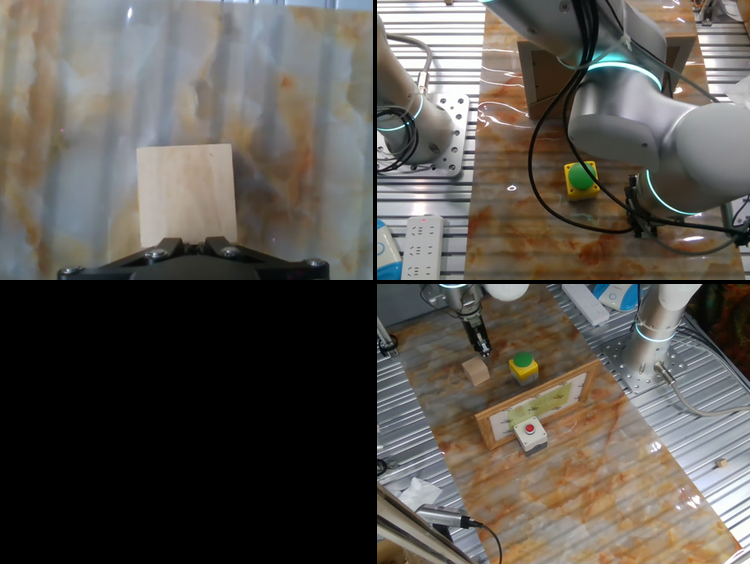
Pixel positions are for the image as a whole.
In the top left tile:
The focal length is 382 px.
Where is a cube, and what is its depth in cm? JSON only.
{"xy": [185, 193], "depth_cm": 20.0}
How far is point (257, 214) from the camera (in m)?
0.291
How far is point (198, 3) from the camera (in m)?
0.293
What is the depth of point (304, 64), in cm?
29.3
